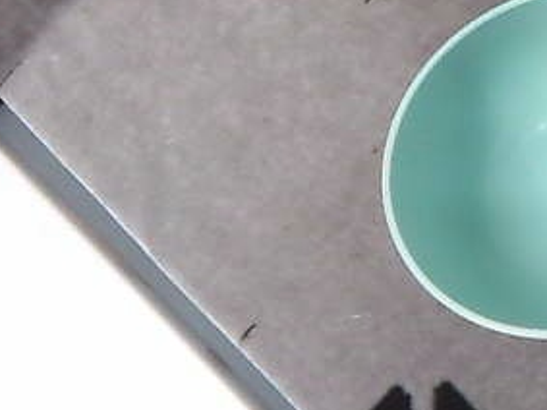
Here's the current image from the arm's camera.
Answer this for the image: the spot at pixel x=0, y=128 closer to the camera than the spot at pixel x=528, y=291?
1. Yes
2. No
2
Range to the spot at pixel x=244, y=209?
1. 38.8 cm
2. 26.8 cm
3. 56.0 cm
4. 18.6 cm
1
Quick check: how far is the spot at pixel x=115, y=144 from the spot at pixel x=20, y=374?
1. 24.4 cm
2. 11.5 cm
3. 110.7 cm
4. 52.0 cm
2
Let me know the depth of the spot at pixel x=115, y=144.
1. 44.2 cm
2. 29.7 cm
1
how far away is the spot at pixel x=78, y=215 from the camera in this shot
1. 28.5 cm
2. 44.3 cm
2
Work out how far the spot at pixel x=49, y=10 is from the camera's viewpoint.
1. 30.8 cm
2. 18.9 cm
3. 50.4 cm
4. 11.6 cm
3
